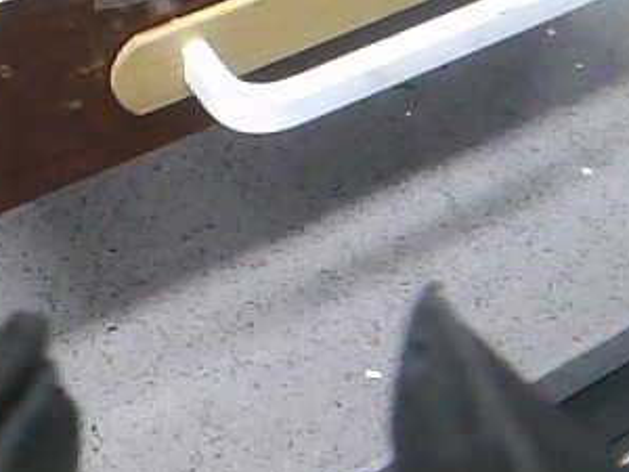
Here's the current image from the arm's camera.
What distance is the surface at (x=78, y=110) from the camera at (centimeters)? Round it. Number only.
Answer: 27
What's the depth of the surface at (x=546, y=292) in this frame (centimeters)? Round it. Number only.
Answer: 41
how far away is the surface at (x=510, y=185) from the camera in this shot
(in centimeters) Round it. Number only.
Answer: 44
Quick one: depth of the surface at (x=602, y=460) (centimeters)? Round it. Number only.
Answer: 9
